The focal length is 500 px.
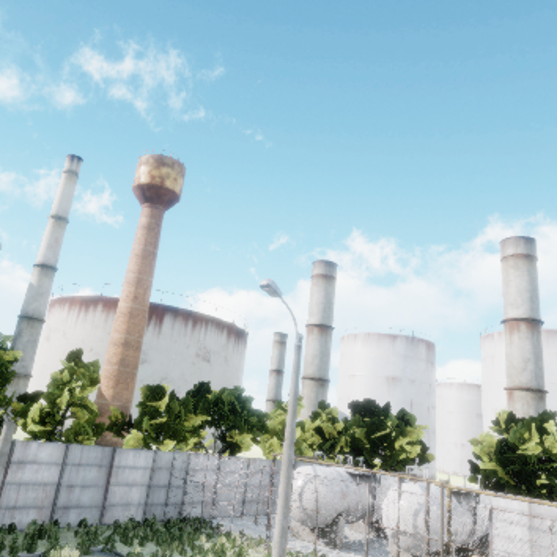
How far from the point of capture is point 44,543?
20.7 meters

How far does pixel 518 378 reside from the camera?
268ft

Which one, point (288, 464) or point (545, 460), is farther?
point (545, 460)

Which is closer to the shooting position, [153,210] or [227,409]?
[227,409]

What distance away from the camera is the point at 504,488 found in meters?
41.3

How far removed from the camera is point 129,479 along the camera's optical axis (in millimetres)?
27053

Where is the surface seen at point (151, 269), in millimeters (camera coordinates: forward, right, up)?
(71488, -18652, 1300)

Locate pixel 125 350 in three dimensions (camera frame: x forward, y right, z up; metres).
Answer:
(66.66, -20.94, -9.57)

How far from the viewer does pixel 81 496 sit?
2456 centimetres

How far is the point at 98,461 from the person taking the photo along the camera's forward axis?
2551 centimetres

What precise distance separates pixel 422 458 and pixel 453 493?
50.8ft

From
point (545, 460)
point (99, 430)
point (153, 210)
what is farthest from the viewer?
point (153, 210)

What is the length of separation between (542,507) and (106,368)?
5058cm

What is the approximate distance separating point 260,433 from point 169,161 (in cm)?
4746

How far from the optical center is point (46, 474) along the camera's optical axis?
75.9 ft

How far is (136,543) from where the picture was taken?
23.1 meters

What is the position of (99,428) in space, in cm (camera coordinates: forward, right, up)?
(2820, -1026, -850)

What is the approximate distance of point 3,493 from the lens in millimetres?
21432

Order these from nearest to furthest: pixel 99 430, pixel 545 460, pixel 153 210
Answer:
pixel 99 430
pixel 545 460
pixel 153 210

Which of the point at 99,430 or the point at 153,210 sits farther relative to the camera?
the point at 153,210

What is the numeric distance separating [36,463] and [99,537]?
4475mm

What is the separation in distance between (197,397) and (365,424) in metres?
14.0

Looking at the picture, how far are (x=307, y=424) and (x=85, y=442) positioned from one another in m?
25.1
